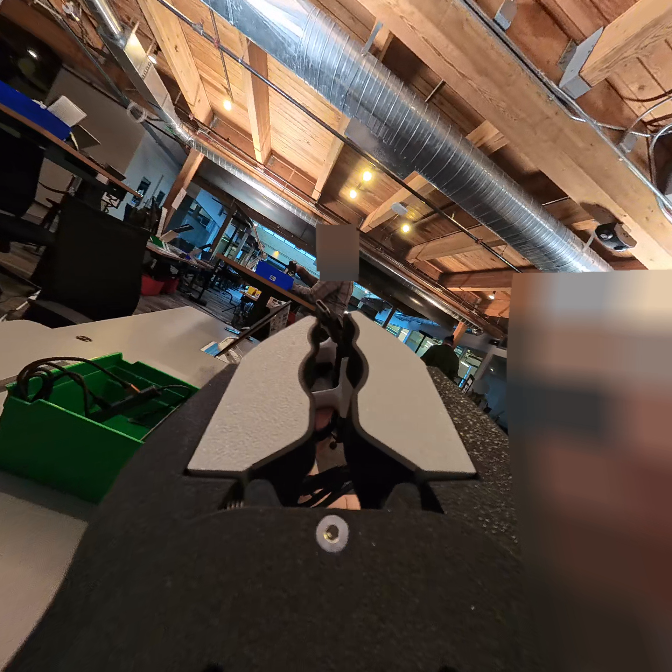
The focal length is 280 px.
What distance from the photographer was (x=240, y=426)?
0.239 ft

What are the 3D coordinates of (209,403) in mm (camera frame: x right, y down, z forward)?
(-36, 19, 79)

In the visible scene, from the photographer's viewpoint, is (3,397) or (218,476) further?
(3,397)

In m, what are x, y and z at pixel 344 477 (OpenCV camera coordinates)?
(0.007, 0.110, 0.221)

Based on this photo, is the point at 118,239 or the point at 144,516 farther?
the point at 118,239

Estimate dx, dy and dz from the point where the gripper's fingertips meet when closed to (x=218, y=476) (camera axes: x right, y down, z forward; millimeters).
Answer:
(-25, 39, -82)

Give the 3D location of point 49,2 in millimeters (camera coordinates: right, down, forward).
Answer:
(-3726, -4336, 3667)

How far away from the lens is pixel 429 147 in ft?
7.335

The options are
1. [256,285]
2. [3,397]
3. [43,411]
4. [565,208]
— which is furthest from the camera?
[565,208]

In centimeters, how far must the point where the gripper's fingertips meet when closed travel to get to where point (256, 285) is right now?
200.6

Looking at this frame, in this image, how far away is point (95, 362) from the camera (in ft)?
1.482

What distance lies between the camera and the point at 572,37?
74.36 inches

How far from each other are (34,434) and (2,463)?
5.4cm

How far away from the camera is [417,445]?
0.069 m

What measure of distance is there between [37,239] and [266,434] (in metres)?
3.010

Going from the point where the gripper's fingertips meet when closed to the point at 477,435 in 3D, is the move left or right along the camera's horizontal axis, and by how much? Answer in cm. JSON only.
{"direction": "right", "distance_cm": 3.7}

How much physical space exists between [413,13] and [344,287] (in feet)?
5.589

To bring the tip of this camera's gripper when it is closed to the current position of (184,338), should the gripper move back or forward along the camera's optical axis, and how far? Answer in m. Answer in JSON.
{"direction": "forward", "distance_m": 1.047}

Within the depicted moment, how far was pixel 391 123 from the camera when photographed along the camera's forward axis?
217.7 cm

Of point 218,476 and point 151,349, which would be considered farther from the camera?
point 151,349

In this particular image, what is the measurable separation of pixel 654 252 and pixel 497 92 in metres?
2.043

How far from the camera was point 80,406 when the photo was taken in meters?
0.460

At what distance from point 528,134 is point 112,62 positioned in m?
6.710

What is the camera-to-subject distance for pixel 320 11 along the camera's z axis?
1.896m

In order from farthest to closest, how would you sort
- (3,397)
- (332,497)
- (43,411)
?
(3,397) > (43,411) > (332,497)

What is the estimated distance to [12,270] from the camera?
254.1 cm

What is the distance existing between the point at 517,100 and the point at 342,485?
2.690m
